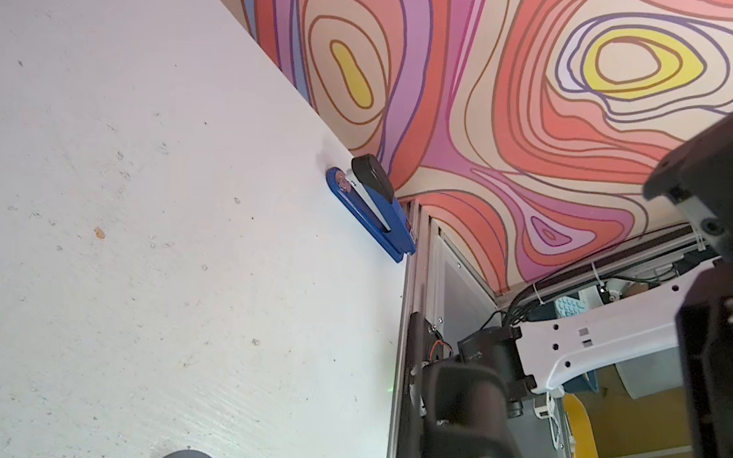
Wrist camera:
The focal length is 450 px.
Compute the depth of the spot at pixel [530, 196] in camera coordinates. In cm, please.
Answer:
Depth: 69.7 centimeters.
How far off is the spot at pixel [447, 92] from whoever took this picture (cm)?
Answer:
60.9 centimeters, roughly.
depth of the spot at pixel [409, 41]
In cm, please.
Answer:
It's roughly 57.5 centimeters from the lens.
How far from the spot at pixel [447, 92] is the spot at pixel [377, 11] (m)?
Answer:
Around 0.131 meters, point to point.
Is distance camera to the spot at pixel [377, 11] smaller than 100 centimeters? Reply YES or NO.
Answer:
YES
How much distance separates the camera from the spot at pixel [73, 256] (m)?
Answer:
Maybe 0.298 meters.
